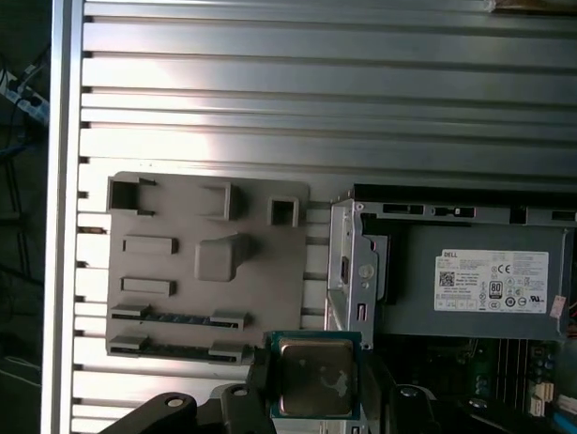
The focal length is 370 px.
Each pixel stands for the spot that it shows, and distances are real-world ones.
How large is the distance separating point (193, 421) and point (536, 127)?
455mm

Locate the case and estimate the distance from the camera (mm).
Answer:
[362,276], 240 mm

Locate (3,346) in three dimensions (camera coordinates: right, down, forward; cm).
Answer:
(-99.9, 45.2, 128.7)

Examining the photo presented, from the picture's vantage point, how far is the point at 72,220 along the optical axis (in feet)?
1.391

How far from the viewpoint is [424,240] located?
25.3 centimetres

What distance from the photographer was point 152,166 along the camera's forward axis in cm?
42.2

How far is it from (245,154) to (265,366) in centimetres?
31.1

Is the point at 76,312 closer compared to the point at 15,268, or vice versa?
the point at 76,312

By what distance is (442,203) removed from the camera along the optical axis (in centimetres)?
24.2

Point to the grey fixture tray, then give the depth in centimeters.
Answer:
(180, 314), 41.1 centimeters

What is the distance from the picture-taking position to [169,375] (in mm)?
423

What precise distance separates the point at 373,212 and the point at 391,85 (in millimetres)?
226

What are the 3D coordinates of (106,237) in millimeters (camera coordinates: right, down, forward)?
(-208, 23, 423)

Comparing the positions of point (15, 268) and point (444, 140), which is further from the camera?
point (15, 268)

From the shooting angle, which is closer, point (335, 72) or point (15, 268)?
point (335, 72)

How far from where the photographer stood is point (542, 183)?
406mm

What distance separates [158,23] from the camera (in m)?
0.420

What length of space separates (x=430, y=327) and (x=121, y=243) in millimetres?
321

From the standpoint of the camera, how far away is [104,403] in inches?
16.77

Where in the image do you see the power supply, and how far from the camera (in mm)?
[414, 286], 253 mm
